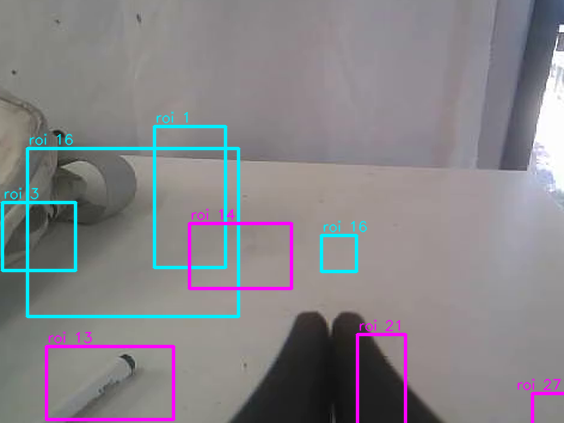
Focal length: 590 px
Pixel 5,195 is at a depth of 477 mm.
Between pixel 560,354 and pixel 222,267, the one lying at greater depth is pixel 222,267.
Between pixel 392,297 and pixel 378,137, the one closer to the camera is pixel 392,297.
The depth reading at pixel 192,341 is 432 mm.
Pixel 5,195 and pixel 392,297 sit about 318 mm from each other.
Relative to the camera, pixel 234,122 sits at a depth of 775 mm.
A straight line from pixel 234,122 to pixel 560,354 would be 495 mm long.
